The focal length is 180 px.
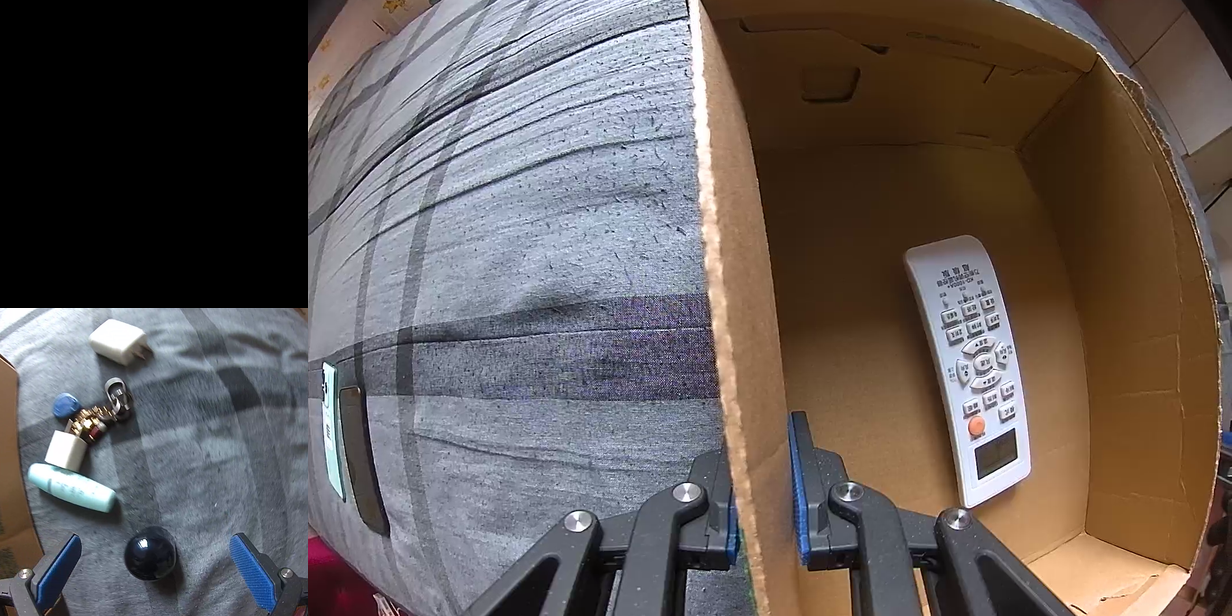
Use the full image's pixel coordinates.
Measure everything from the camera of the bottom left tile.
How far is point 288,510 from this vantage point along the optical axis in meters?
0.134

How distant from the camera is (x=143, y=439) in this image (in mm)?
154

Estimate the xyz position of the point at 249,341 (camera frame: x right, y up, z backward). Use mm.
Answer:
(113, 151, -161)

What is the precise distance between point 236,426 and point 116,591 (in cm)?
18.7

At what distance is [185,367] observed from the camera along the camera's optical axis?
0.523 ft

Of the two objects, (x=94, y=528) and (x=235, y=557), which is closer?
(x=235, y=557)

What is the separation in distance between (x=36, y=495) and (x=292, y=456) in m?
0.259

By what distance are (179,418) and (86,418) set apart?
8.6cm

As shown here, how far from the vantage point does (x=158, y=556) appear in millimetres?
109

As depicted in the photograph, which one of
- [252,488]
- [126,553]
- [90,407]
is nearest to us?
[126,553]

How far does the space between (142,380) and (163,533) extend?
0.138 meters

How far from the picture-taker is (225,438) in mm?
147

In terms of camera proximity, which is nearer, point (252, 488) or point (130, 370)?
point (252, 488)

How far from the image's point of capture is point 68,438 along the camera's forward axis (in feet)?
0.465

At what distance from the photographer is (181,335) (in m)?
0.165

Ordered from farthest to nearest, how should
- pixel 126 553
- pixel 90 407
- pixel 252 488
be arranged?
pixel 90 407 → pixel 252 488 → pixel 126 553

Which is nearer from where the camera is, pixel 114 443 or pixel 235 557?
pixel 235 557

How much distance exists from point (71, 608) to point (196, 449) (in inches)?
8.13

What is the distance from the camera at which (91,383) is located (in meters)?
0.167

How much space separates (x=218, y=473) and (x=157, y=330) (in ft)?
0.566

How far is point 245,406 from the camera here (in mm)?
149

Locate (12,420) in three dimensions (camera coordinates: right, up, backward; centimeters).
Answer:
(-15.9, 5.2, -15.5)

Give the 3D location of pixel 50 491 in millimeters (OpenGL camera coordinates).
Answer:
(-90, -23, -137)
